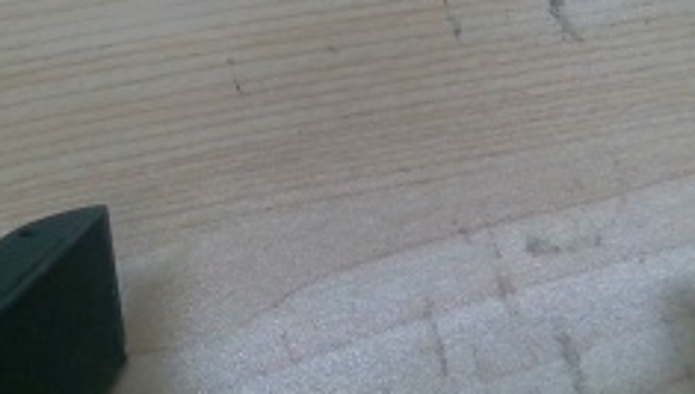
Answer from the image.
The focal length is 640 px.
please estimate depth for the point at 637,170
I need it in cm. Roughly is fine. About 11 centimetres.
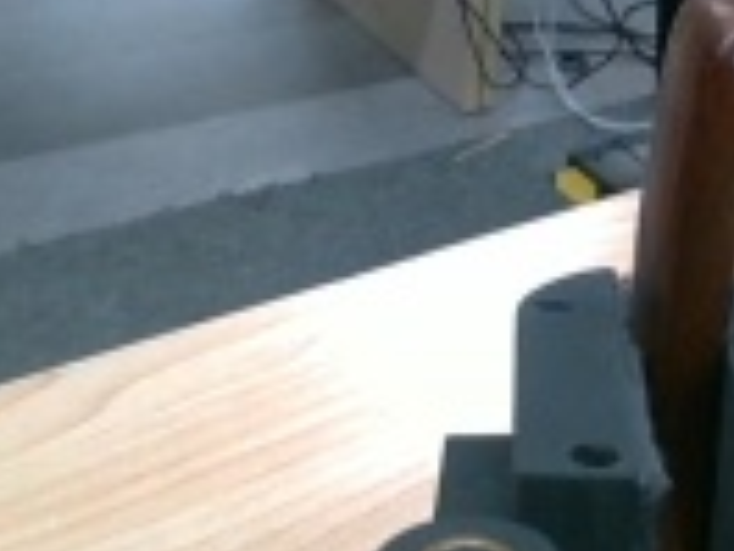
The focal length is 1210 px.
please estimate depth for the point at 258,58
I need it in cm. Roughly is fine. About 185 centimetres.
